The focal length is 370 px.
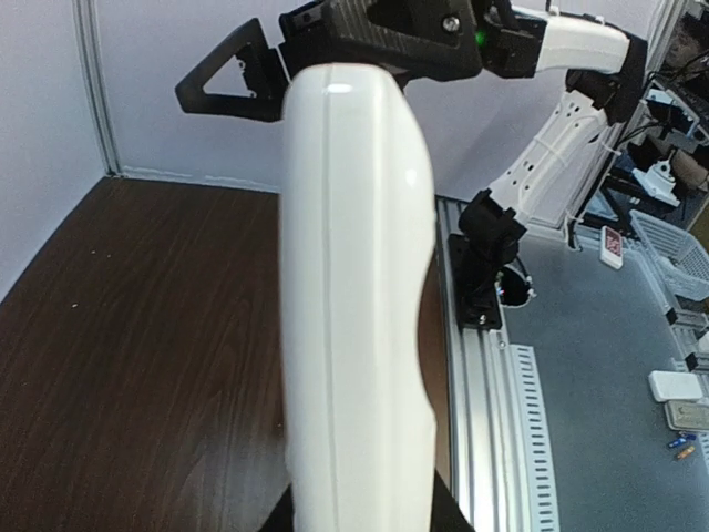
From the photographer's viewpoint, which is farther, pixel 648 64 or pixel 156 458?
pixel 648 64

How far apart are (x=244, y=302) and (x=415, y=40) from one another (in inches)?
17.11

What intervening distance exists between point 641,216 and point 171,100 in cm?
125.8

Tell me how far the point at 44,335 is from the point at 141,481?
0.881 feet

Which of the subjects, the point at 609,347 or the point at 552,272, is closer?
the point at 609,347

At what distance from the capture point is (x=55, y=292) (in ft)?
1.45

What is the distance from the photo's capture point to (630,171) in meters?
1.05

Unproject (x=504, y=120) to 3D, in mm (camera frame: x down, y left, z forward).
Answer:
(-285, -255, 605)

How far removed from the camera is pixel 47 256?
485 mm

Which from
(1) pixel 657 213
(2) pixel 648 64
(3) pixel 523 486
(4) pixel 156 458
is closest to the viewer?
(4) pixel 156 458

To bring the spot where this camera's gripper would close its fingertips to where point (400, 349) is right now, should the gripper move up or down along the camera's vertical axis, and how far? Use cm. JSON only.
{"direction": "up", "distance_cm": 4.4}

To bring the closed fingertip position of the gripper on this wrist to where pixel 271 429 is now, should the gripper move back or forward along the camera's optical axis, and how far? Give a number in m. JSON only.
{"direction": "forward", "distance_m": 0.287}

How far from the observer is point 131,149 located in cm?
68.6

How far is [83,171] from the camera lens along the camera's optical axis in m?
0.60

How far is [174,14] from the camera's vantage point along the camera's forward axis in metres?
0.48

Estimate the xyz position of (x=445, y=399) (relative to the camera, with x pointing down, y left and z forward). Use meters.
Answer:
(0.151, -0.101, 0.436)

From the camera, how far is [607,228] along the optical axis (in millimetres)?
743

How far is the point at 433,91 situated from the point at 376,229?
0.64 metres

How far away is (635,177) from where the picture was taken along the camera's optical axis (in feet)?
3.36

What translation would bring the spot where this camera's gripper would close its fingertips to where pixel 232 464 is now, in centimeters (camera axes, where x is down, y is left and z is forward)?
(14.5, 14.1, 25.1)

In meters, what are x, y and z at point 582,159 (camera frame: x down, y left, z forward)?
(-0.231, -0.426, 0.620)

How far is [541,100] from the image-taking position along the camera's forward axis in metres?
0.56

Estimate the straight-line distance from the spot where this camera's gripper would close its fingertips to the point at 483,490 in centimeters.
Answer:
34.9

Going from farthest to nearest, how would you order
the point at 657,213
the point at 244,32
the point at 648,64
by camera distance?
the point at 657,213 > the point at 648,64 > the point at 244,32

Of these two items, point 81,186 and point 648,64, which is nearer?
point 648,64

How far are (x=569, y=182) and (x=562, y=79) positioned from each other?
0.21 m

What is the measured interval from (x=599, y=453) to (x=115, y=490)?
589 mm
